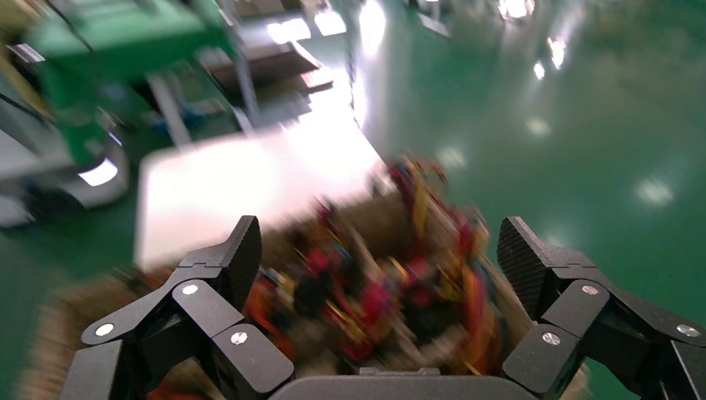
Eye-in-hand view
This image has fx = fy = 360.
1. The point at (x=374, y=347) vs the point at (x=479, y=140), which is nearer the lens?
the point at (x=374, y=347)
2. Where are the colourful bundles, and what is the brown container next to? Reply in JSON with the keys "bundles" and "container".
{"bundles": "in the brown divided container", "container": "next to the pale flat surface"}
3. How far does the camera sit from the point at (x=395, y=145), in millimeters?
1990 mm
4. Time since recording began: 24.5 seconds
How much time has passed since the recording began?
24.5 seconds
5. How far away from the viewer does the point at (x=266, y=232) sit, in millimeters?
379 mm
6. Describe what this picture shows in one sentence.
A blurry view from a robot's gripper shows an open, divided cardboard box of colourful bundles that look like wires, with a pale flat surface behind it and a shiny green floor around.
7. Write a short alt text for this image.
A black two-fingered gripper above a box of colourful, blurred bundles.
